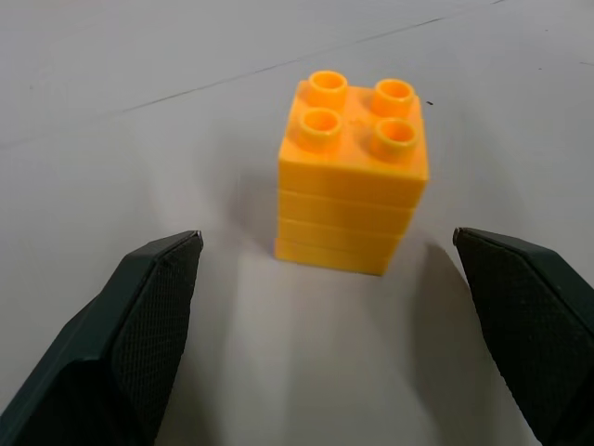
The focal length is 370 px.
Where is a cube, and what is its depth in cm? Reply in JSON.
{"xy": [354, 177], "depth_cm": 7.8}
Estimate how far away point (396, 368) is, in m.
0.087
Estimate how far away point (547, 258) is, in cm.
7.0
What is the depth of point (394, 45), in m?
0.180
